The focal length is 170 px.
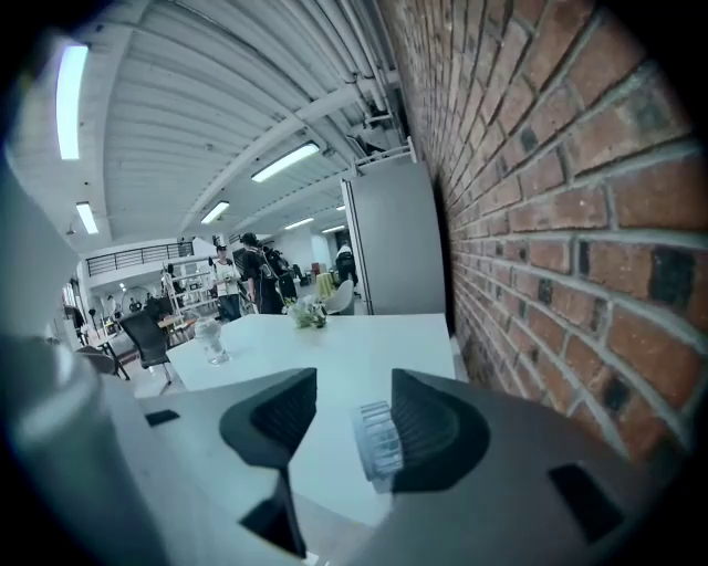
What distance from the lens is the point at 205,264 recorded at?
12.598 ft

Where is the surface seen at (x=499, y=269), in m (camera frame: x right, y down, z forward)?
(0.372, -0.040, 0.354)

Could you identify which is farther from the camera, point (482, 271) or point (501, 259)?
point (482, 271)

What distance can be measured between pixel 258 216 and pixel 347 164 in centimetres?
288.8

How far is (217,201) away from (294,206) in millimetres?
1969

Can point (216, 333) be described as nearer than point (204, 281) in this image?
Yes

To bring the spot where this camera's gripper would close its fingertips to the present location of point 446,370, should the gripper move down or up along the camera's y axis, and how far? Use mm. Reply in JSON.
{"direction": "down", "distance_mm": 133}

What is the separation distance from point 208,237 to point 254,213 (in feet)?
5.289

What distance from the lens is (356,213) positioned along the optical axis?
41.04 inches

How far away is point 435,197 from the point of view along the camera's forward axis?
110.6cm

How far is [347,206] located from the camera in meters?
1.048

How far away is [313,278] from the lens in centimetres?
432.3

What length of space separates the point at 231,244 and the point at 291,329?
553.2 cm

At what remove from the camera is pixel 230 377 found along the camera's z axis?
0.387 meters

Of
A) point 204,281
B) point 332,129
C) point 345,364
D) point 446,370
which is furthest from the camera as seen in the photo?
point 204,281

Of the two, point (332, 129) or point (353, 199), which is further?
point (332, 129)

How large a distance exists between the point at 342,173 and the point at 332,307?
3.209 meters

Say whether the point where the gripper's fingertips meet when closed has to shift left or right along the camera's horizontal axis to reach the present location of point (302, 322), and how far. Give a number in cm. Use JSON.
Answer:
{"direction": "left", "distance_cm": 21.7}

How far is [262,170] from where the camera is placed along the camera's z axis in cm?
200.5

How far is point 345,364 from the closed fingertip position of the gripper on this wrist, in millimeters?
346

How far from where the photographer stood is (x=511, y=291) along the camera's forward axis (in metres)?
0.300

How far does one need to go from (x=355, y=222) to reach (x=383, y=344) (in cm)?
83.0

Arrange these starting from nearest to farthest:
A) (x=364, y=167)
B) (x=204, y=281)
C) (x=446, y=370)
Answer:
(x=446, y=370) → (x=364, y=167) → (x=204, y=281)

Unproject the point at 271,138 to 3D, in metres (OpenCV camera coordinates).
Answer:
(-1.098, -1.908, 1.626)

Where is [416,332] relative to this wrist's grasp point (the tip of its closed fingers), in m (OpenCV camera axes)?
(0.201, 0.099, 0.399)

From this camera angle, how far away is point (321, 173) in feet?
10.427

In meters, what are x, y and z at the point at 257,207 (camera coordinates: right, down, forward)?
(-2.653, -2.088, 3.880)
